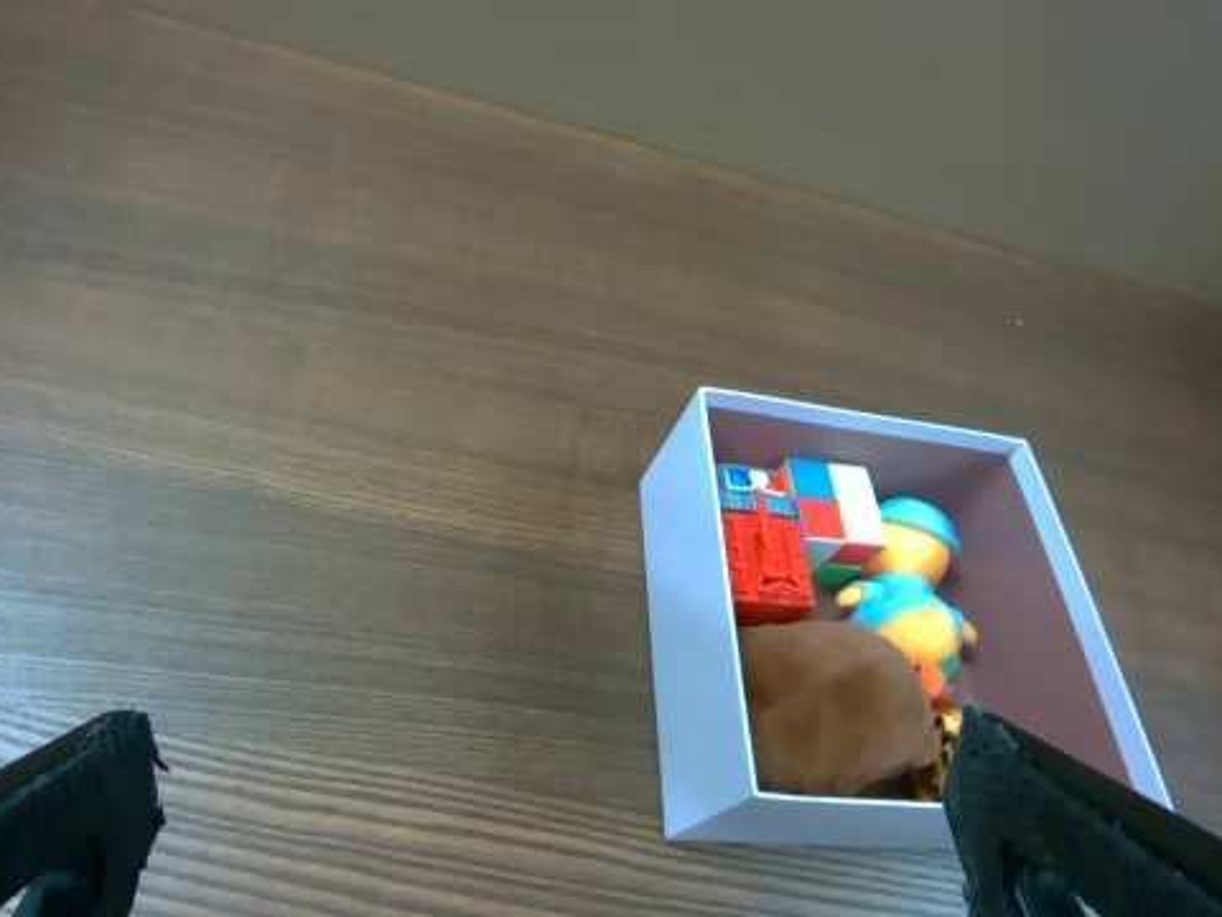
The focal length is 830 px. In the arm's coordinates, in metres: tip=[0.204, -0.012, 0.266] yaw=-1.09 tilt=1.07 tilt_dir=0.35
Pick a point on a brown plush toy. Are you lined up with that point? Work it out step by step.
Brown plush toy: pixel (841, 714)
Where the gripper would land, going straight down: below the picture
Offset right in the picture ≈ 0.167 m
Offset up in the picture ≈ 0.079 m
Picture right, in the arm's axes = (cos(yaw), sin(yaw)) = (cos(-1.09), sin(-1.09)) = (0.462, -0.887)
Picture up, in the arm's axes = (-sin(yaw), cos(yaw)) = (0.887, 0.462)
Move = offset right × picture right + offset up × picture up = 0.167 × (0.462, -0.887) + 0.079 × (0.887, 0.462) = (0.147, -0.112) m
Goal = tip + move = (0.204, -0.012) + (0.147, -0.112) = (0.351, -0.124) m
Distance to move = √(0.147² + (-0.112)²) = 0.185 m
Lined up (within 0.02 m)? 0.185 ≥ 0.02, so no
